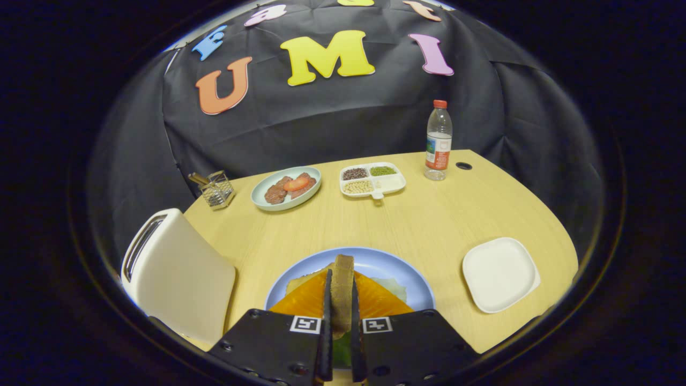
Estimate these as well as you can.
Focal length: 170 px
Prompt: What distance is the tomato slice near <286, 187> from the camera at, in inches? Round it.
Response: It's roughly 17 in from the lens.

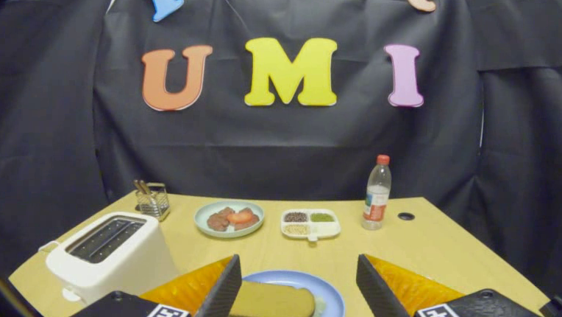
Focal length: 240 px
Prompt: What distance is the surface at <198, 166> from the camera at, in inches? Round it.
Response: It's roughly 36 in from the lens.

